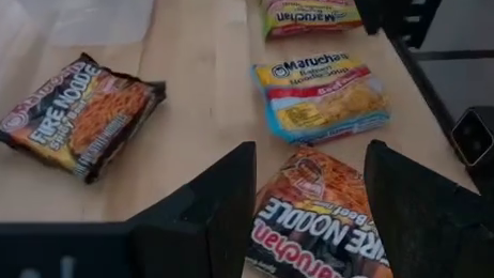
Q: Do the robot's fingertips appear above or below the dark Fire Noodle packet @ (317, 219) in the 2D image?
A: above
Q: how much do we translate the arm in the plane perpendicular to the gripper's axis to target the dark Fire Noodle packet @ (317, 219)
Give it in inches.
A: right 1; down 5
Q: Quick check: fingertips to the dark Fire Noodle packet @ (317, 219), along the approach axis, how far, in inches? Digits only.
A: 5
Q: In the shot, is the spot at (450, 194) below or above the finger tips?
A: below
